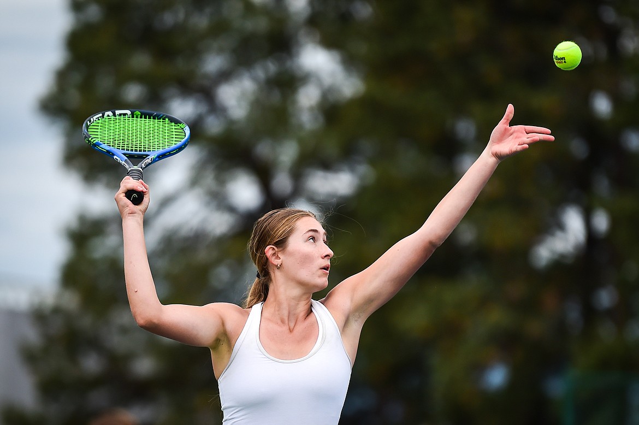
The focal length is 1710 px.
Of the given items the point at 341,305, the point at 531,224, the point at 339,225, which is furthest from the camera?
the point at 339,225

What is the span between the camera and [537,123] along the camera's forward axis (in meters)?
26.6

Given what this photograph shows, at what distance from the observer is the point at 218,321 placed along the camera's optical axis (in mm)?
6449

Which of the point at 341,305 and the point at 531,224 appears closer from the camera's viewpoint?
the point at 341,305

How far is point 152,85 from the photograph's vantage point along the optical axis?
116 ft

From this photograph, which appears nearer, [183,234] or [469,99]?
[469,99]

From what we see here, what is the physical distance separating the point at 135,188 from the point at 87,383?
95.5ft

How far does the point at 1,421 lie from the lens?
3309 centimetres

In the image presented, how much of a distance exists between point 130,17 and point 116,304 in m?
6.50

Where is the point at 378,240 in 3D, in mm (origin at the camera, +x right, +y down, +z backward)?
(984, 467, -28406)

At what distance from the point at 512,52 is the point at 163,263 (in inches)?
362

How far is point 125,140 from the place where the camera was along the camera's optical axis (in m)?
7.78

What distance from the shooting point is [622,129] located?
25781 millimetres

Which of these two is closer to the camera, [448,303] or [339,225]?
[448,303]

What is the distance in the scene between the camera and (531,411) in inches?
1117

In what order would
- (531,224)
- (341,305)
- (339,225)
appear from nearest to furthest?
(341,305), (531,224), (339,225)

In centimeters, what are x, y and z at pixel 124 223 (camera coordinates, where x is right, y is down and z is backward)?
(-72, 4, -631)

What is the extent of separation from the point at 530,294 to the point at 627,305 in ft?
5.61

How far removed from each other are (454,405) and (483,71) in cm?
552

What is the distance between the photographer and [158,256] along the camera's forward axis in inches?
1389

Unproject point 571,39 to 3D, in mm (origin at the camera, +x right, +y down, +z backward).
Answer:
(3966, -2726, -26969)

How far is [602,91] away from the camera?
27.2 metres

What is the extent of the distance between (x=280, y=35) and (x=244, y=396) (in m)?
30.7
